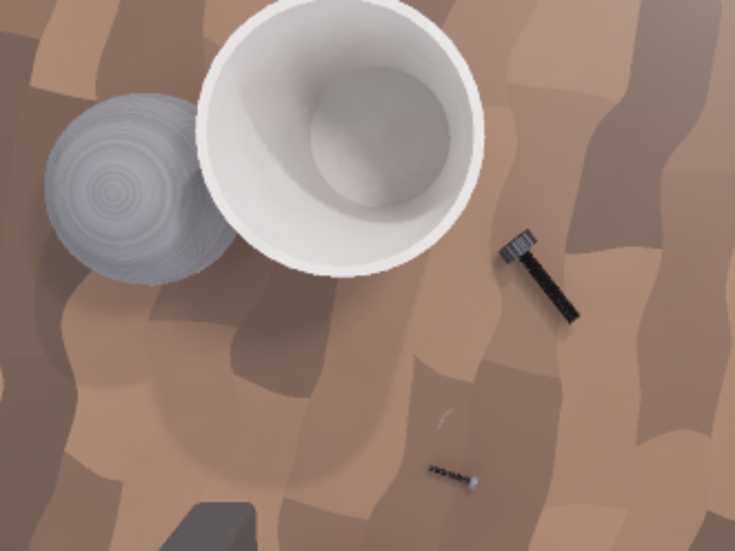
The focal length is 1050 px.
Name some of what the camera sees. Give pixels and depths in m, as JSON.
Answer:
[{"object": "cup", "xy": [340, 132], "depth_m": 0.399}, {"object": "ball", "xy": [136, 192], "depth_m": 0.348}, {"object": "bolt", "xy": [538, 274], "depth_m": 0.390}]

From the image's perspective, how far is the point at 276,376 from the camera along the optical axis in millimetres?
417

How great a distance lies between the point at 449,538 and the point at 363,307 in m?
0.097

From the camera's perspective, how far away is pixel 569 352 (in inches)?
15.77

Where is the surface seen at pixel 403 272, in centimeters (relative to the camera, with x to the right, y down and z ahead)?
(1.4, -0.1, 40.6)

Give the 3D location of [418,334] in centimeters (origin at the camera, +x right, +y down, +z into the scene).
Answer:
(2.0, 2.3, 40.8)

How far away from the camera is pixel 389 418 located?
41.3cm

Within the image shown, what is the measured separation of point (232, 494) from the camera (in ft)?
1.396

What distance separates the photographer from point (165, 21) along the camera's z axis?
0.407 m

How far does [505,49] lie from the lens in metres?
0.390

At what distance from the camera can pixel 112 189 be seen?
1.141 feet

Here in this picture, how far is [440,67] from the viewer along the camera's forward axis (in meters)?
0.332
